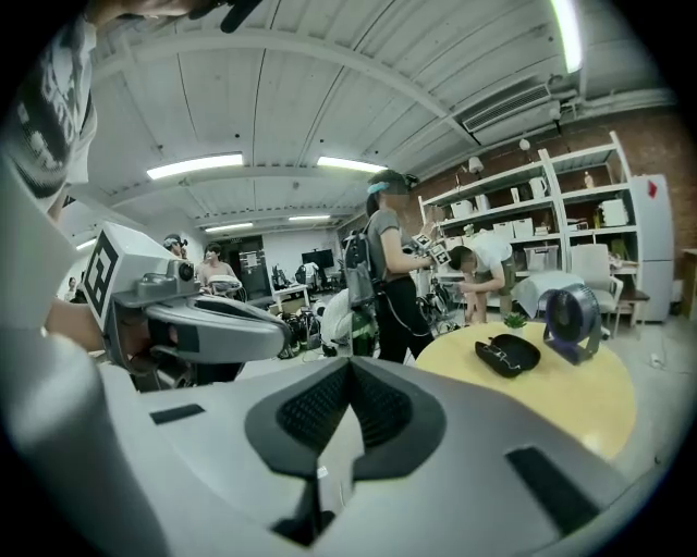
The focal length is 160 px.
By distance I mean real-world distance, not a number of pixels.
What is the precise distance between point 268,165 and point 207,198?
60.50 inches

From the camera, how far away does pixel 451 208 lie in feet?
7.853

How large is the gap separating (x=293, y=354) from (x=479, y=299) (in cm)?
223.3

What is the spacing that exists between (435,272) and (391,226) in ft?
7.702

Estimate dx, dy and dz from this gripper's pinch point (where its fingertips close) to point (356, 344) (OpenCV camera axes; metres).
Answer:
(0.052, 0.313, 0.725)

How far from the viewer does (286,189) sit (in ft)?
10.474

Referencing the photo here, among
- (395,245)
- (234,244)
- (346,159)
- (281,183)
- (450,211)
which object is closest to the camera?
(395,245)

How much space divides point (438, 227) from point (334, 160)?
6.256ft

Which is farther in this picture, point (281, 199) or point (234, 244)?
point (234, 244)

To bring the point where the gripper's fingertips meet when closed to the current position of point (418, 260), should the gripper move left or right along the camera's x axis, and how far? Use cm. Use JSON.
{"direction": "right", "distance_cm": 33.8}

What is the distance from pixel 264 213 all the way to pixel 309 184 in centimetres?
167.5

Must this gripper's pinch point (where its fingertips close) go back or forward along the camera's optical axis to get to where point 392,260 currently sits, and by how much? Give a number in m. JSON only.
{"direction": "forward", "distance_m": 0.606}

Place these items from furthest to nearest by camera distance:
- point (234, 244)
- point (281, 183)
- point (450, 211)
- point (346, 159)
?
1. point (234, 244)
2. point (281, 183)
3. point (450, 211)
4. point (346, 159)

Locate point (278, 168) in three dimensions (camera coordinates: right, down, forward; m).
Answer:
(-1.152, -1.778, 2.303)

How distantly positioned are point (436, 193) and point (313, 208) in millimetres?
3319

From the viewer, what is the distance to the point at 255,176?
7.047 ft

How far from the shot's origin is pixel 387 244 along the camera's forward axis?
72.1cm

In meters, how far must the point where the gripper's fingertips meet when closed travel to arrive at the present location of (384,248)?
0.673

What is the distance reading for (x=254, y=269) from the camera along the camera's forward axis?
492.7 centimetres

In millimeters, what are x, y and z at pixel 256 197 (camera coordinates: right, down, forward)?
(-2014, -1722, 3136)

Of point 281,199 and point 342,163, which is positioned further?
point 281,199

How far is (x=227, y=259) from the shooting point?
4545 millimetres

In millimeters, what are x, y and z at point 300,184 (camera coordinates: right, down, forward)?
(-1002, -1905, 3092)

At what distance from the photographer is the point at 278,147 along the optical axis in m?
1.857

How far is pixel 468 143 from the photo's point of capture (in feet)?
6.563

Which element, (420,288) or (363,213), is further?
(363,213)

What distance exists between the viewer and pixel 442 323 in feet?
6.678
